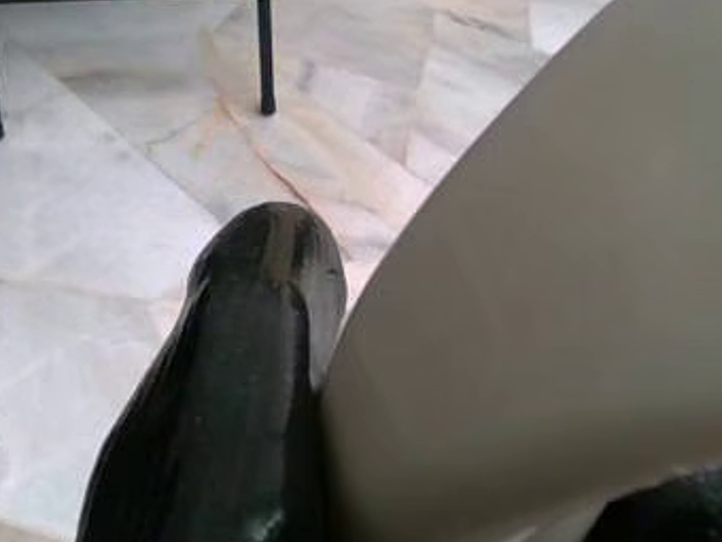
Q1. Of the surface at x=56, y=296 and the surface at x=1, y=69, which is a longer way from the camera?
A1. surface at x=1, y=69

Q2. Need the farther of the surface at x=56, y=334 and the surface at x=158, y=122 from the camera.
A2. surface at x=158, y=122

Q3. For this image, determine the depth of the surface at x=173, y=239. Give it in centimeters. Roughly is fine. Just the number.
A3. 104

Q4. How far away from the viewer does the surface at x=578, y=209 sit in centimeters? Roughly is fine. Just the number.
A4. 7

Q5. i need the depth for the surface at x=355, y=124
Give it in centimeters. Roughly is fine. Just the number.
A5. 129

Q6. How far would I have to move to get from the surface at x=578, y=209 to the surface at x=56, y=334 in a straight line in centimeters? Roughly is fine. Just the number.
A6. 91

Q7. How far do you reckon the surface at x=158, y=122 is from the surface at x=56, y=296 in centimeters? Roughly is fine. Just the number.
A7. 34

